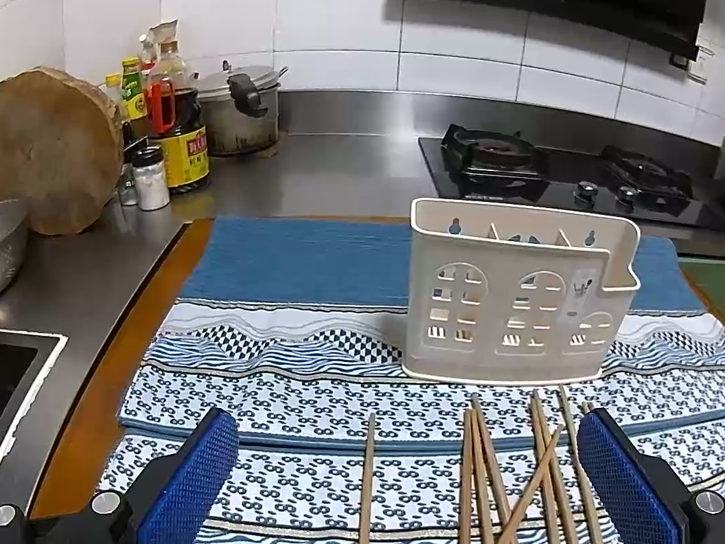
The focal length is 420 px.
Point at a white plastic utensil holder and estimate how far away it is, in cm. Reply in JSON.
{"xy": [517, 296], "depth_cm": 30.8}
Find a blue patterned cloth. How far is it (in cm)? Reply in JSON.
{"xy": [280, 420], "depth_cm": 31.4}
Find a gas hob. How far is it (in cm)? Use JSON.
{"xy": [568, 172], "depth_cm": 94.7}
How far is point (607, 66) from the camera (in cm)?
98.5
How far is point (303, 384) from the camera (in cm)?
35.0
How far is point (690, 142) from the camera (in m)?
1.099
